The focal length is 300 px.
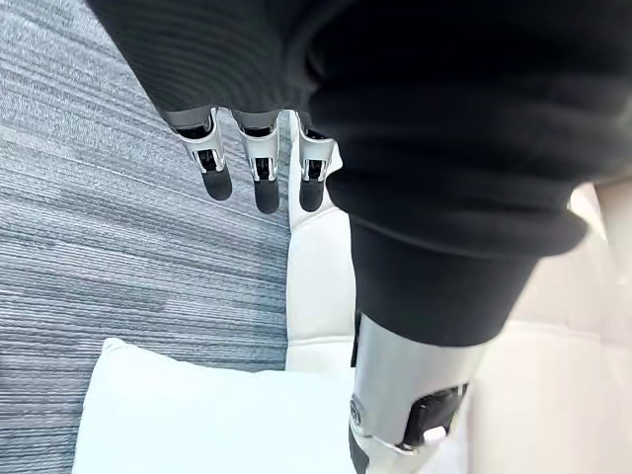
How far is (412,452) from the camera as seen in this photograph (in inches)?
3.04

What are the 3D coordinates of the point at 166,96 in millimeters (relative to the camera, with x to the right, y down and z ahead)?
(-47, -45, 89)

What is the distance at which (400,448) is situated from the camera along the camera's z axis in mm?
77

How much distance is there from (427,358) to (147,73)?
0.099m

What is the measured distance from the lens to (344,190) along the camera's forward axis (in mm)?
64

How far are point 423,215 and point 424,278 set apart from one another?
0.52 inches

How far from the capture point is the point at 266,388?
0.445 m

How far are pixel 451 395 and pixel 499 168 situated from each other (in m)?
0.053

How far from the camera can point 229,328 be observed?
1.817 ft

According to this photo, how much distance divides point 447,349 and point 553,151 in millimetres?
42

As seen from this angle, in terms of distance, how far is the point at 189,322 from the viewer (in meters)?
0.510

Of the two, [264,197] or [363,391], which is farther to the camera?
[264,197]

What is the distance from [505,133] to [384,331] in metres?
0.046

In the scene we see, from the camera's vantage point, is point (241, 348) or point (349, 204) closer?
point (349, 204)

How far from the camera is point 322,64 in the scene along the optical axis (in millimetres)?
60

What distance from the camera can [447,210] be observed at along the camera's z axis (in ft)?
0.173

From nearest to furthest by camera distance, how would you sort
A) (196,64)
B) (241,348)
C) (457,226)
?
(457,226), (196,64), (241,348)

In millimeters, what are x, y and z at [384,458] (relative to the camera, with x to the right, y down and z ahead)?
(16, 57, 80)

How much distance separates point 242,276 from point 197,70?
0.542 metres

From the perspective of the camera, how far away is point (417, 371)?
68mm

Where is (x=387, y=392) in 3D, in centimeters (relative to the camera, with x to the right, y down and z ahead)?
(1.6, 3.6, 7.3)

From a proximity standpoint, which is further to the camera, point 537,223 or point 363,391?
point 363,391

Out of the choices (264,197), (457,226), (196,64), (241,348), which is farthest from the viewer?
(241,348)
